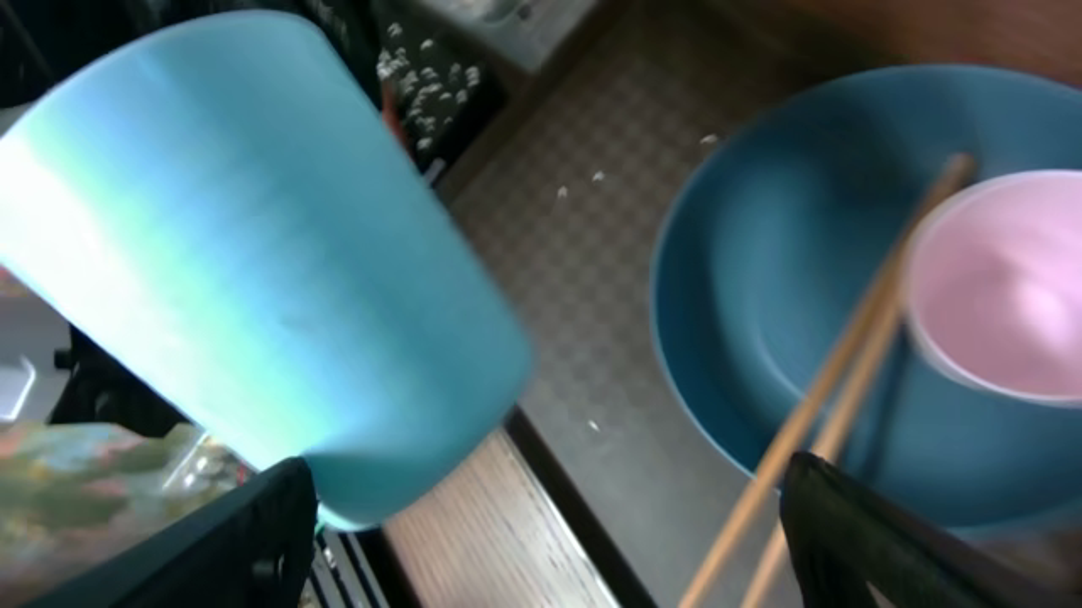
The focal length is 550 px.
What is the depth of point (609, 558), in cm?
30.7
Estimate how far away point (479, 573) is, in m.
0.348
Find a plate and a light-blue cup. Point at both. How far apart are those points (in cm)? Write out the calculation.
Plate: pixel (795, 205), depth: about 29.5 cm
Light-blue cup: pixel (227, 228), depth: about 8.3 cm
Difference in the image plane: about 19.1 cm
Depth difference = 29.5 - 8.3 = 21.2 cm
Straight-line distance = sqrt(difference in the image plane^2 + depth difference^2) = sqrt(19.1^2 + 21.2^2) = 28.5 cm
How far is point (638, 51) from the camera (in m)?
0.375
